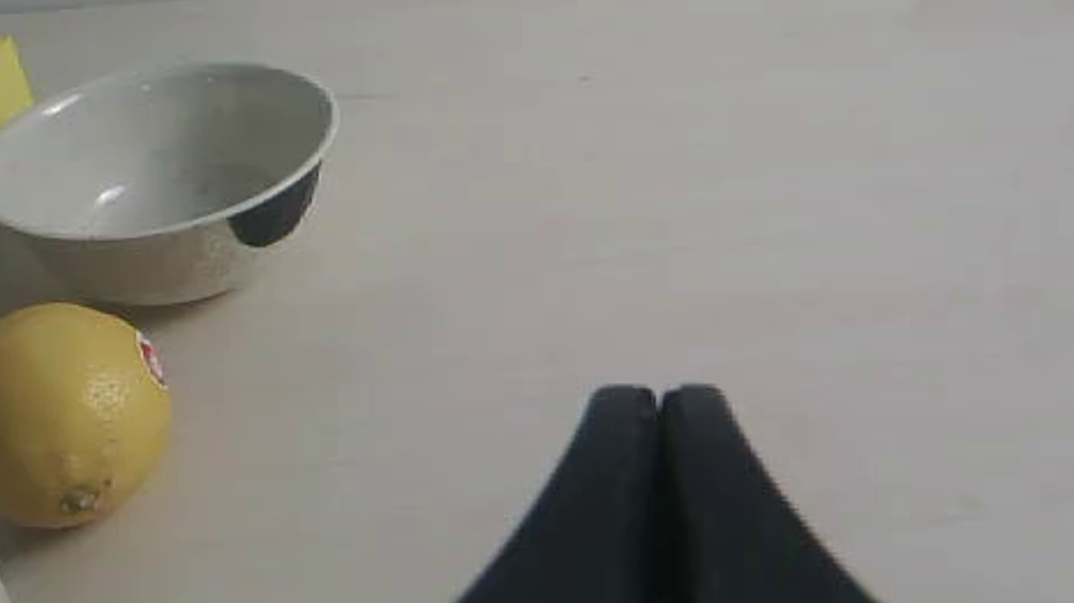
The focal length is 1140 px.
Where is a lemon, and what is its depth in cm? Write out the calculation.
Pixel: (51, 414)
Opposite edges: (19, 310), (94, 521)
Apparent span = sqrt((94 - 19)**2 + (521 - 310)**2) = 224 px
True span ~ 6.4 cm
Depth = focal length * true span / apparent span = 1140 * 6.4 / 224 = 32.6 cm
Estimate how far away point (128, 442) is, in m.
0.324
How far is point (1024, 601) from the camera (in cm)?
31.4
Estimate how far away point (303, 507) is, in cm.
34.6
